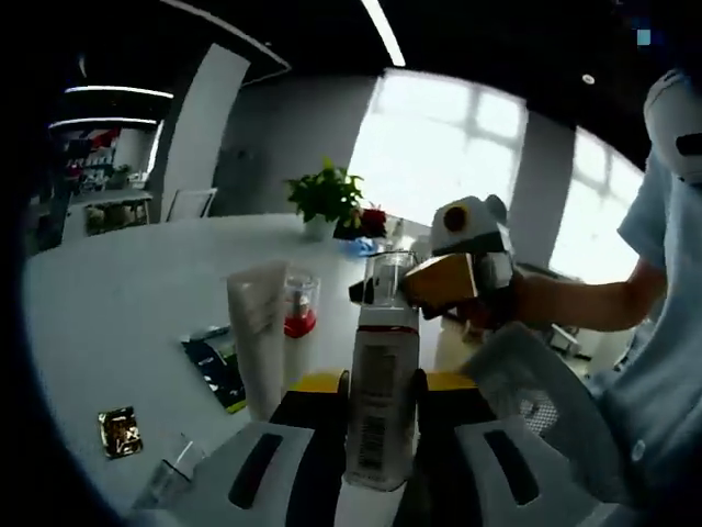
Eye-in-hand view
**Question:** I'm trying to tell which is farther from the camera, the spot at (486, 138) or the spot at (436, 289). Answer in a sentence.
**Answer:** The farther one is the spot at (486, 138).

**Question:** I'm trying to tell which is farther from the camera, the spot at (383, 388) or the spot at (416, 163). Answer in a sentence.
**Answer:** The farther one is the spot at (416, 163).

**Question:** Tell me the distance from the camera to the spot at (228, 129). Measure in m. Answer in a sentence.
**Answer:** The spot at (228, 129) sits about 2.33m away.

**Question:** Camera-to-spot at (385, 137) range? Measure in m. Answer in a sentence.
**Answer:** That's 2.18m.

**Question:** Find the depth of the spot at (420, 113). Measure in m. Answer in a sentence.
**Answer:** It's roughly 2.04m from the lens.

